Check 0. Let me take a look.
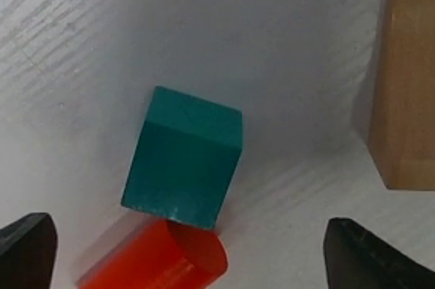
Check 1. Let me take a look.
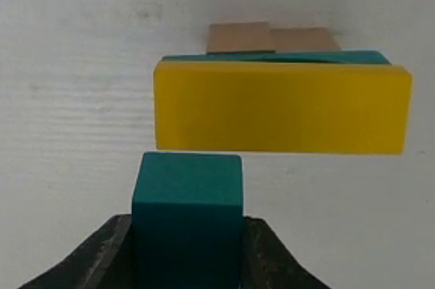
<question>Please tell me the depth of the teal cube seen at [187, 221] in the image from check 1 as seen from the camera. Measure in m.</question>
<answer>The depth is 0.134 m.</answer>
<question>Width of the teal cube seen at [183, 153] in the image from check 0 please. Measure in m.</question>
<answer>It's about 0.024 m across.</answer>
